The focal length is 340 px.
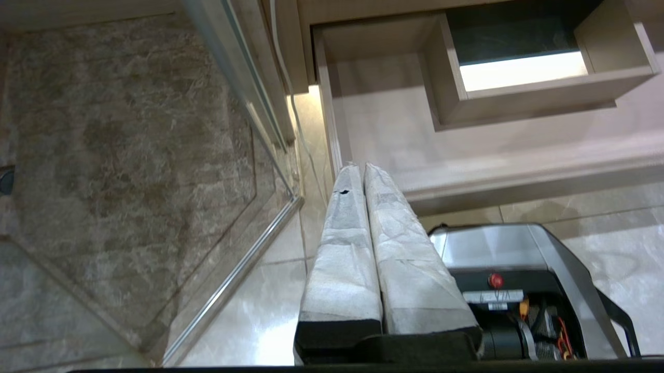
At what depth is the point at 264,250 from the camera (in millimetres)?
795

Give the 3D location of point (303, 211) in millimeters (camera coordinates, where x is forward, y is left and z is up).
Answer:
(827, 70, -51)

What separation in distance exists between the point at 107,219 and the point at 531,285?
3.012ft

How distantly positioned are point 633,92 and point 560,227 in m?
0.329

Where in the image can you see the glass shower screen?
(244, 104)

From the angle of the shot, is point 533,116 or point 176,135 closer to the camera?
point 533,116

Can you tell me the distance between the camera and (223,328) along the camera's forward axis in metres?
0.753

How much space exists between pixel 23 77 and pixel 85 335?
716 millimetres

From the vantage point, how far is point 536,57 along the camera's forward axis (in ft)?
2.323

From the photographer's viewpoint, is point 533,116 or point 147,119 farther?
point 147,119

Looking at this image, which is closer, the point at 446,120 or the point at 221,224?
the point at 446,120

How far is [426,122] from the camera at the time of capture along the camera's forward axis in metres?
0.658

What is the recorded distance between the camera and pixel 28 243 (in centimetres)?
79.2

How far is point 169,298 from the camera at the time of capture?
0.758m

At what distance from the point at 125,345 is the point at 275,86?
0.641 metres

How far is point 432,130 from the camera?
65.4cm

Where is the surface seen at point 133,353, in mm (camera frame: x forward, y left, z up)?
(726, 428, -351)

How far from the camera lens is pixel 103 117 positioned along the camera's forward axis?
0.879 metres

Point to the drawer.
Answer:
[519,171]
